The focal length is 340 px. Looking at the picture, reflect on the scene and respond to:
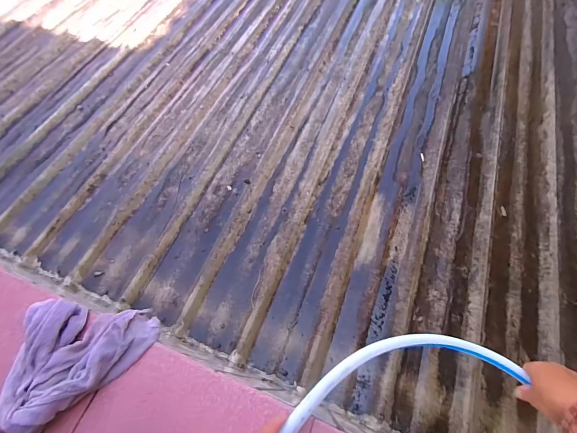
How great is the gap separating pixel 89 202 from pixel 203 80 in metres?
0.772

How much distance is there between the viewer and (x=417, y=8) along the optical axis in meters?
1.837

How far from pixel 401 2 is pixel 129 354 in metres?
2.153

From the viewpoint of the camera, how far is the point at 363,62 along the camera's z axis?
1637mm

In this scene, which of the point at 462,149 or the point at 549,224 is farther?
the point at 462,149

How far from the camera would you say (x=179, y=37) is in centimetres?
180.4

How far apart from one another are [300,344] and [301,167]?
2.148ft

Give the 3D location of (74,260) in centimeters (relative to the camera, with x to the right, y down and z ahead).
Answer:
(-75.4, 15.2, 119.8)

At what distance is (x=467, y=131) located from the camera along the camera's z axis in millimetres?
1393

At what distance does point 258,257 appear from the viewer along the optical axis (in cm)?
115.4

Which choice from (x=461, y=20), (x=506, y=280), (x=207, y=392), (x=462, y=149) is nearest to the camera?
(x=207, y=392)

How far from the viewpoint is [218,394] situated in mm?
487

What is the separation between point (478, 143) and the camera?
1360 mm

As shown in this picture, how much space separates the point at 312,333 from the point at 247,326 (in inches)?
7.77

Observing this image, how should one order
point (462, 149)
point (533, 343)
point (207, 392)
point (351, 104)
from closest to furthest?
point (207, 392) < point (533, 343) < point (462, 149) < point (351, 104)

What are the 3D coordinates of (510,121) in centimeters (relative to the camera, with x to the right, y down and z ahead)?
(92.9, -39.9, 140.5)

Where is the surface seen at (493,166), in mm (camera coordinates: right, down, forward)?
(786, -193, 1294)

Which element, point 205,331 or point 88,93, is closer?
point 205,331

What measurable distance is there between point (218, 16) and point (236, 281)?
1576mm

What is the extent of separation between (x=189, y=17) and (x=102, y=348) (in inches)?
77.68

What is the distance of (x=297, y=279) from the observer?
1112mm

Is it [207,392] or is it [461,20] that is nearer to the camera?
[207,392]

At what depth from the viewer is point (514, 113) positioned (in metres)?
1.428
